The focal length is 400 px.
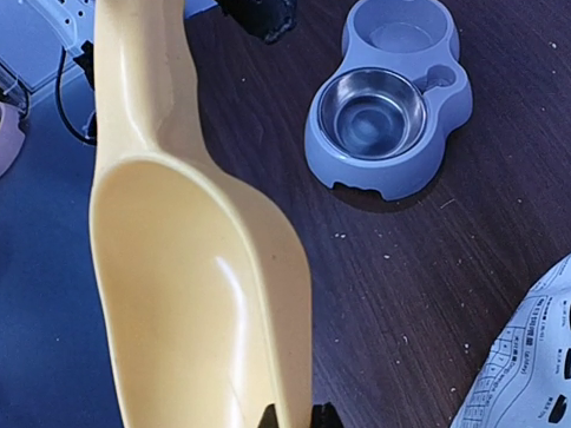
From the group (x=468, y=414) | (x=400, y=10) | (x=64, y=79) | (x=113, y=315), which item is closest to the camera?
(x=113, y=315)

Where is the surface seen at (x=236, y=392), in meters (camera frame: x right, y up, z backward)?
(-0.014, -0.050, -0.104)

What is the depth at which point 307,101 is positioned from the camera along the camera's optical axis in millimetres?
493

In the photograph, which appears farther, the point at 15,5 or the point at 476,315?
the point at 15,5

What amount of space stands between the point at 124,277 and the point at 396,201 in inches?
13.97

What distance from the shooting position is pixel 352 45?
0.448 m

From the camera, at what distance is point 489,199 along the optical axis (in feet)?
1.290

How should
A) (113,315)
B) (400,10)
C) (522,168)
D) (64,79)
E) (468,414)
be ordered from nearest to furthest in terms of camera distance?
(113,315) → (468,414) → (522,168) → (400,10) → (64,79)

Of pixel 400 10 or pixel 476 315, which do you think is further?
pixel 400 10

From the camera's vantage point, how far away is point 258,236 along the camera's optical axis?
7.6 cm

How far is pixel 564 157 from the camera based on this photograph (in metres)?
0.388

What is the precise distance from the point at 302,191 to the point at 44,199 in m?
0.397

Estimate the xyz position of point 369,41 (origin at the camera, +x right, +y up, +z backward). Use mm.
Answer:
(113, 231, -496)

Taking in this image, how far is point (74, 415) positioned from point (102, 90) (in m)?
0.462

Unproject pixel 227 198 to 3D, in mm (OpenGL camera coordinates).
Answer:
(-11, 3, -76)

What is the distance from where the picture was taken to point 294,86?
508 millimetres

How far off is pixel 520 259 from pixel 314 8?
1.516 feet

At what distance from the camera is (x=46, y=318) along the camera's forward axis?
45.6cm

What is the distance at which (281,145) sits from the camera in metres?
0.476

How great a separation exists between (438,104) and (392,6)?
192mm

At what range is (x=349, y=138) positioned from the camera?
438mm

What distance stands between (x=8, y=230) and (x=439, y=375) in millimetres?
628

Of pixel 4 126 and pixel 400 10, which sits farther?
pixel 4 126
